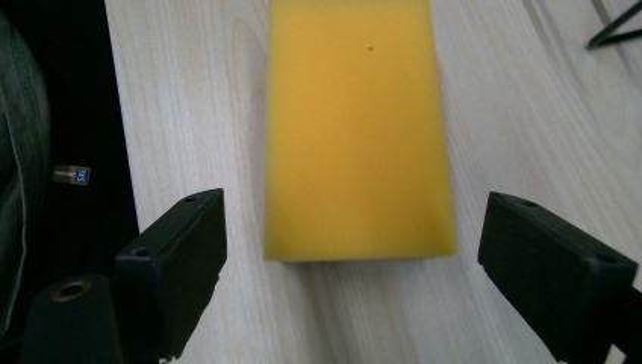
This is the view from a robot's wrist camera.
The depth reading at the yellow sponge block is 4.9 inches.
